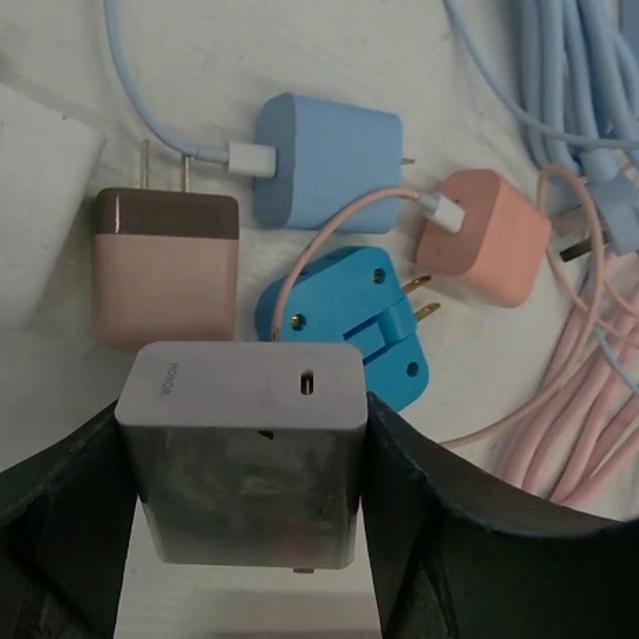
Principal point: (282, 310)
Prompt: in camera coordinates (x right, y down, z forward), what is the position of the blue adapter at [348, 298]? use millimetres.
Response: (23, -4, 190)

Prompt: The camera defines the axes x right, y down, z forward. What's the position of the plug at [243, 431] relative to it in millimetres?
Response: (-8, 25, 111)

